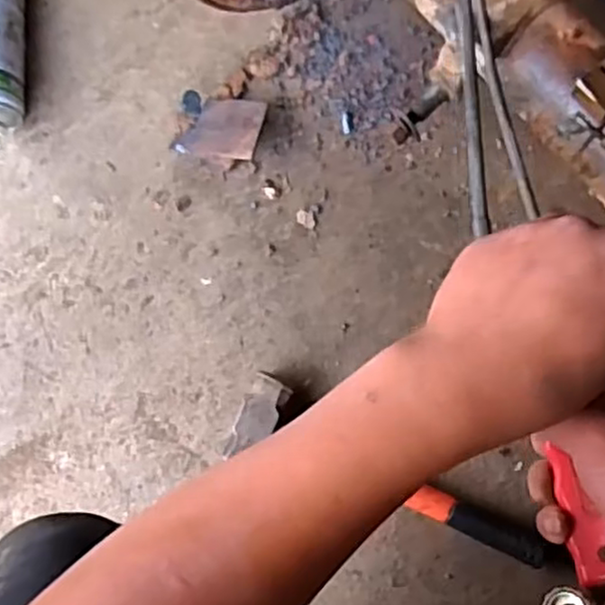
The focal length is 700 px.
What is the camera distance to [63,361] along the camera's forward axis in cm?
76.9

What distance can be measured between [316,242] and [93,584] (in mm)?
513

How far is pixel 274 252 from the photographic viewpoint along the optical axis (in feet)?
2.440

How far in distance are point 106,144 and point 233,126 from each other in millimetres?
156

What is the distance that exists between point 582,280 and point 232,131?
1.686 feet

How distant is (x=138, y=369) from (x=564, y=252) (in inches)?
21.62

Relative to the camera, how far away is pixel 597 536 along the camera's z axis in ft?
1.059

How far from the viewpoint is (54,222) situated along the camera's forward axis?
0.801 metres

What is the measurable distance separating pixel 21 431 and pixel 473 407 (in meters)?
0.631

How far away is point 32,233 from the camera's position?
803 millimetres

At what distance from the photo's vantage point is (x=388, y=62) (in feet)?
2.470

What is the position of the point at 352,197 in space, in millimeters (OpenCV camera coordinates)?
(53, -99, 736)

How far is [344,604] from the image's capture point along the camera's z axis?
65.4 centimetres

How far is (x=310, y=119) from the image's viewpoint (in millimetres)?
759

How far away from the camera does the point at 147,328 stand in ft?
2.486

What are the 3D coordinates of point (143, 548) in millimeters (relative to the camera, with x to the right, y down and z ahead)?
(-62, 97, 264)

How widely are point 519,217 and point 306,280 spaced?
0.219 meters

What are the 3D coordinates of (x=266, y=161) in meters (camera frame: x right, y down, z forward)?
(-0.035, -0.136, 0.760)
